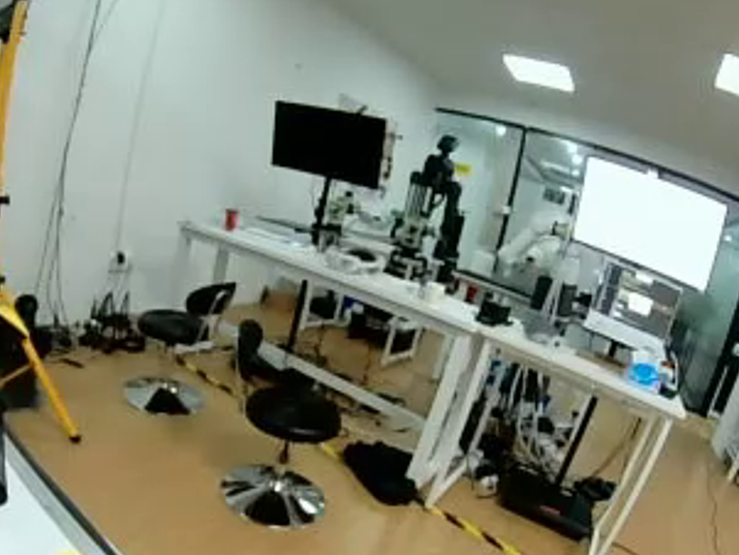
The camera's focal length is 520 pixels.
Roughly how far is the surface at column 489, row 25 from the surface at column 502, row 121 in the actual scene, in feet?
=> 6.4 ft
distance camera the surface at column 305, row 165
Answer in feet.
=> 8.5 ft
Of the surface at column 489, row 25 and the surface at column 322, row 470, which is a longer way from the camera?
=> the surface at column 489, row 25
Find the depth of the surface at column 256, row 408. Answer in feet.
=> 5.0 ft
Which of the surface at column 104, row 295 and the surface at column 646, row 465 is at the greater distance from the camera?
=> the surface at column 104, row 295
